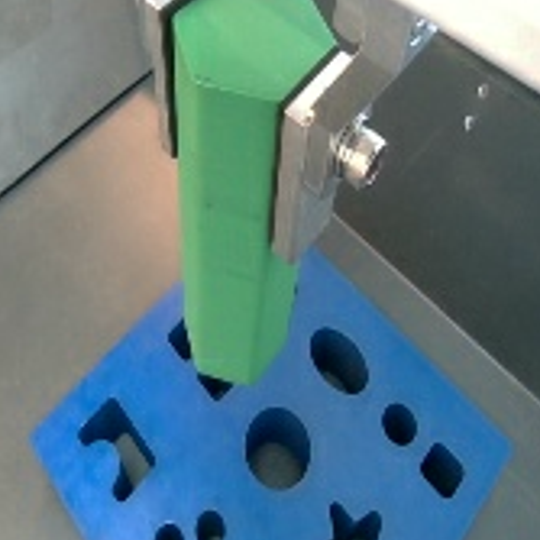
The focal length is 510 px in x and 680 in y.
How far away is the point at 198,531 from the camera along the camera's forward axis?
32.5cm

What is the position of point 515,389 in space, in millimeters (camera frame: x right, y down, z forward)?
(196, 73, 426)

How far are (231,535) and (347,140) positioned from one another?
25.4cm

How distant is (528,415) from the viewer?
417 millimetres

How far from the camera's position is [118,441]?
37.8cm

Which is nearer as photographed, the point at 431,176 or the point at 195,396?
the point at 195,396

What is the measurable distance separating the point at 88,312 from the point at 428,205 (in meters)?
0.295

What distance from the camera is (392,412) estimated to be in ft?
1.205

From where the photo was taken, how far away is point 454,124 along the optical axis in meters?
0.366

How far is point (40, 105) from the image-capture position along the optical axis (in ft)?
1.648

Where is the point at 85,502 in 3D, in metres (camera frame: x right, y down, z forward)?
(-0.120, 0.115, 0.317)

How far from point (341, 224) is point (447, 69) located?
0.166 meters

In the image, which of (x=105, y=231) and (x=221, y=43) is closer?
(x=221, y=43)

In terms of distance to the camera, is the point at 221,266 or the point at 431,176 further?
the point at 431,176

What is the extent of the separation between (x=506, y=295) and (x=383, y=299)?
97 millimetres

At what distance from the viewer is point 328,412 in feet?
1.167

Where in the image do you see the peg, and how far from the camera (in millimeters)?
[240,273], 149 millimeters

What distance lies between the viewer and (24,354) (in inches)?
16.33
